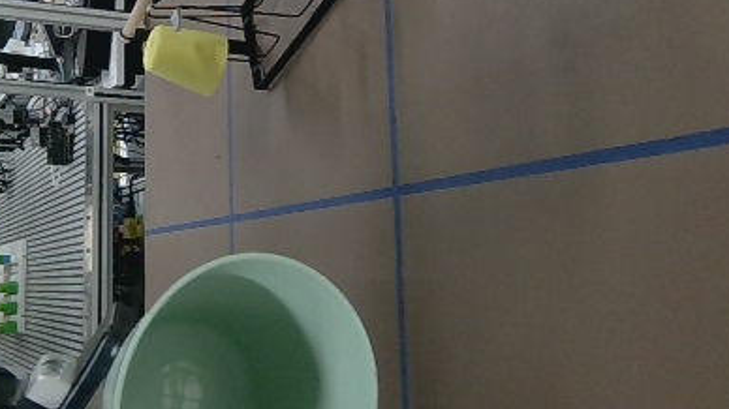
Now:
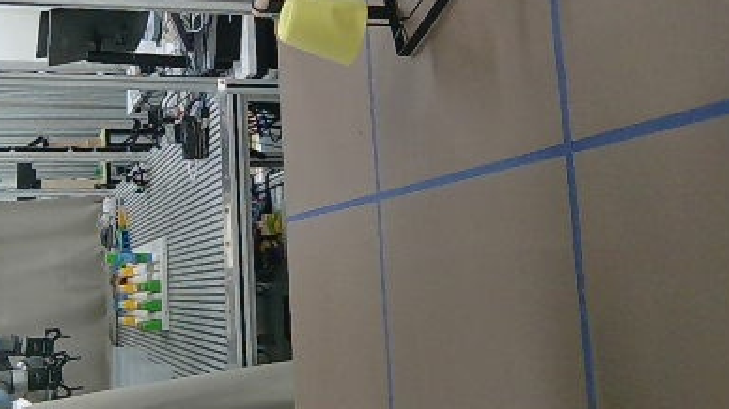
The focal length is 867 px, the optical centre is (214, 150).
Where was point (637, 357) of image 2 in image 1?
[442, 380]
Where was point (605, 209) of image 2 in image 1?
[423, 248]
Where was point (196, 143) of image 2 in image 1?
[60, 149]
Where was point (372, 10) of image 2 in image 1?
[233, 45]
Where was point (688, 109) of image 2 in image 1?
[491, 168]
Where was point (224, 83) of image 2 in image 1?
[91, 91]
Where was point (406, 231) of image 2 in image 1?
[255, 253]
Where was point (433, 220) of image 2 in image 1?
[278, 245]
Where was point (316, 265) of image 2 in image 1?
[171, 278]
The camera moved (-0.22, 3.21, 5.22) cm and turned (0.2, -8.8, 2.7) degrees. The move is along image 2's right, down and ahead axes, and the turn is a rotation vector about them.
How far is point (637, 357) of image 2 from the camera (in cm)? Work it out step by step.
Same point in image 1: (442, 380)
Lens distortion: small
With the camera's turn undone = (442, 380) rotated by (-0.2, 8.8, -2.7) degrees = (603, 381)
Disparity in x = 603 - 637 = -34 px
Pixels from centre = 603 - 214 = 389 px
Depth = (focal length · move right - pixels from centre · move ahead) / disparity = (867 · (-0.22) - 389 · 5.22) / (-34) = (-190.74 - 2030.58) / (-34) = -2221.32 / (-34) = 65.3 cm
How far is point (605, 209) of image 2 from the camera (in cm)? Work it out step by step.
Same point in image 1: (423, 248)
Lens distortion: small
With the camera's turn undone = (423, 248) rotated by (-0.2, 8.8, -2.7) degrees = (575, 242)
Disparity in y = 242 - 209 = 33 px
Pixels from centre = 242 - 150 = 92 px
Depth = (focal length · move down - pixels from centre · move ahead) / disparity = (867 · 3.21 - 92 · 5.22) / 33 = (2783.07 - 480.24) / 33 = 2302.83 / 33 = 69.8 cm
